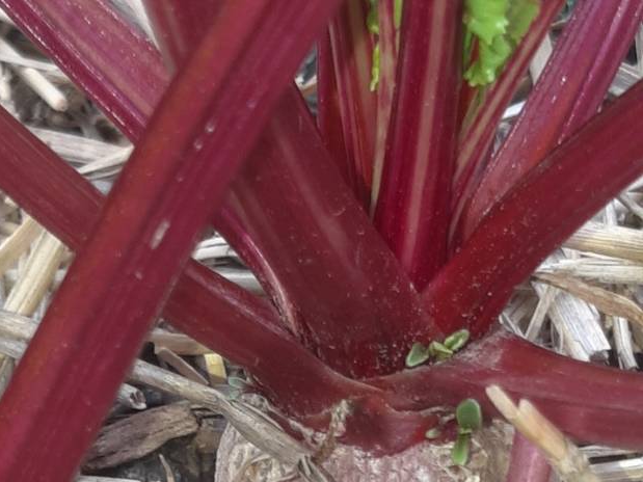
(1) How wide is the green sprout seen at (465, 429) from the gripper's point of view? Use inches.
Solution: 0.2 inches
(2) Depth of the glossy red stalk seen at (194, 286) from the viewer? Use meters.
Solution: 0.333 meters
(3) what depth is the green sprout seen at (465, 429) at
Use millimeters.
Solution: 354 millimeters
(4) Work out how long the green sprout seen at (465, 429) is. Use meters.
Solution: 0.014 meters
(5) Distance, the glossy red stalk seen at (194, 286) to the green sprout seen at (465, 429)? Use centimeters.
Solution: 6.6 centimeters
